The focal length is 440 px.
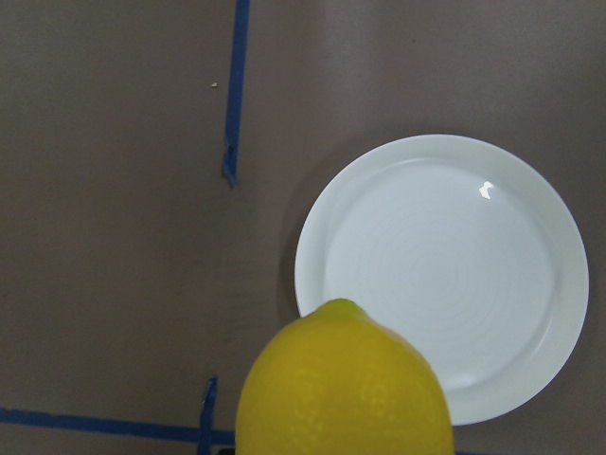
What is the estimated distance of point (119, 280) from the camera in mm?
300

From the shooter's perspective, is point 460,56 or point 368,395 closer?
point 368,395

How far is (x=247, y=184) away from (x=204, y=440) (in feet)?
0.569

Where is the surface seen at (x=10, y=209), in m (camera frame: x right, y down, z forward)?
(-0.202, -0.014, 0.303)

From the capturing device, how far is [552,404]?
295 millimetres

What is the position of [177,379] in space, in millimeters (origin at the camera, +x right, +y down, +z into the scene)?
(-85, 100, 296)

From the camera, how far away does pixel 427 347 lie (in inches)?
11.58

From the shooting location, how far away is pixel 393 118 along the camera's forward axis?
0.306m

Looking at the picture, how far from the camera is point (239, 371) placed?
0.296 meters

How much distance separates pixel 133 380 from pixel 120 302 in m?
0.053

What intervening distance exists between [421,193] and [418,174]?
0.013 m

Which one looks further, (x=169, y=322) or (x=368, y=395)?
(x=169, y=322)

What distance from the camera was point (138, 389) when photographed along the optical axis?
0.296m

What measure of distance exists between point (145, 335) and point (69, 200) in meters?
0.106

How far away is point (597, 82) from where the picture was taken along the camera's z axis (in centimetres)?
30.7

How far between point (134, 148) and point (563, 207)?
290 mm

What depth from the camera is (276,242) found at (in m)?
0.302

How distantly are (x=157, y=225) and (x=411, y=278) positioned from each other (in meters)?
0.177

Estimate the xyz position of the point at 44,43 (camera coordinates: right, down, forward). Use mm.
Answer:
(-183, -132, 309)

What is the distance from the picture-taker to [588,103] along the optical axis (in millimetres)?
307
